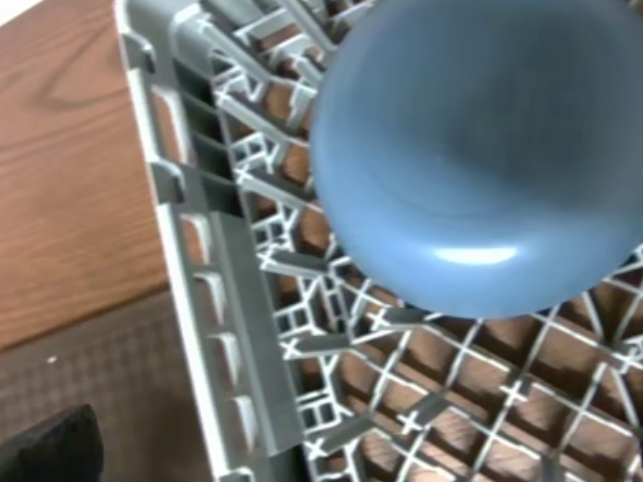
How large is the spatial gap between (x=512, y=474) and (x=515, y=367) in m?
0.067

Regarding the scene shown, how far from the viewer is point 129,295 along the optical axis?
0.459 m

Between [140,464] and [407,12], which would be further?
[140,464]

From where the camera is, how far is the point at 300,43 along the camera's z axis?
408mm

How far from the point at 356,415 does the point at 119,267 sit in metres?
0.245

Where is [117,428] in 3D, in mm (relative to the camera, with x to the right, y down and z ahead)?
(-161, 150, 440)

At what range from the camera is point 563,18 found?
239mm

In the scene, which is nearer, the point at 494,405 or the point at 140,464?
the point at 494,405

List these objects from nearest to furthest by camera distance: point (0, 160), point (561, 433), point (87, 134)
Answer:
point (561, 433) < point (87, 134) < point (0, 160)

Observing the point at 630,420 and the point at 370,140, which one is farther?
the point at 630,420

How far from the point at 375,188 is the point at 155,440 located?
0.941 ft

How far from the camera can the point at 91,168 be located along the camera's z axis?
49.7cm

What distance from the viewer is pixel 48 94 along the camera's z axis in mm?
533

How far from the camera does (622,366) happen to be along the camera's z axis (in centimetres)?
28.9

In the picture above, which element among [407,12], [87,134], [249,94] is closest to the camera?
[407,12]

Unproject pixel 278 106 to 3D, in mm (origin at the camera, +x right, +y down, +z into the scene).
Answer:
(-31, -103, 418)

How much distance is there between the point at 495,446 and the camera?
1.056ft

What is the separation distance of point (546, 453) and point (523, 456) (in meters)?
0.014

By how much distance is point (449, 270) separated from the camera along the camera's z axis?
0.251 m

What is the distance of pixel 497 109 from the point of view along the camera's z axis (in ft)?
0.794

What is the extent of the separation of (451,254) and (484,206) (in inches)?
1.06

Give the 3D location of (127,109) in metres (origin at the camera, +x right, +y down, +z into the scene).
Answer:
(-0.168, -0.115, 0.490)

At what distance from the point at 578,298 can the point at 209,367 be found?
220 mm
